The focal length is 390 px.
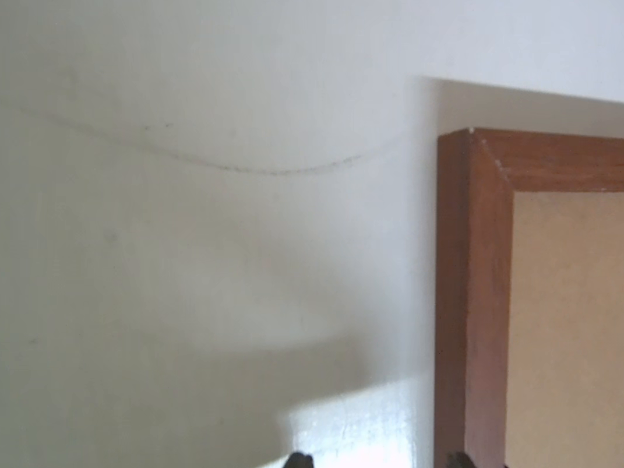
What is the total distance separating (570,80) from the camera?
0.374 ft

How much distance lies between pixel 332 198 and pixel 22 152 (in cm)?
6.1

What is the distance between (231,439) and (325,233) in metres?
0.052

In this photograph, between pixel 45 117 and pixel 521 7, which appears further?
pixel 521 7

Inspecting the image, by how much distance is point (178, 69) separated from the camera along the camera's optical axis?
9.0 centimetres

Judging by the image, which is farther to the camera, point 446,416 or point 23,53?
point 446,416

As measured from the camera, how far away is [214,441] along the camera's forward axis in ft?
0.318

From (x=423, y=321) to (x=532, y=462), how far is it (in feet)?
0.231

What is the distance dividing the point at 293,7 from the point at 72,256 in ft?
0.226

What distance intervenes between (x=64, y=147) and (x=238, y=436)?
70mm

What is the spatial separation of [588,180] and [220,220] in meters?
0.109

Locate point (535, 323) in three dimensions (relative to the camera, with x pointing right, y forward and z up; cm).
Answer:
(7.6, 11.9, -2.8)

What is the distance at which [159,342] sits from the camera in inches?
3.66

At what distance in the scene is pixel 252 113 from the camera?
94 mm

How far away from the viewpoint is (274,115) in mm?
95

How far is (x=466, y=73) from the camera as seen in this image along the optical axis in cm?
10.5

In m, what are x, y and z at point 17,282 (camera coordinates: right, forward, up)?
(-0.055, 0.086, -0.009)

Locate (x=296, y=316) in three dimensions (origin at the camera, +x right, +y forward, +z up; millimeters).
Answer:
(-3, 100, -20)

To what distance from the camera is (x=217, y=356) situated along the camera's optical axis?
0.315 ft

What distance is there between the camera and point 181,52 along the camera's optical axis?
0.295 feet
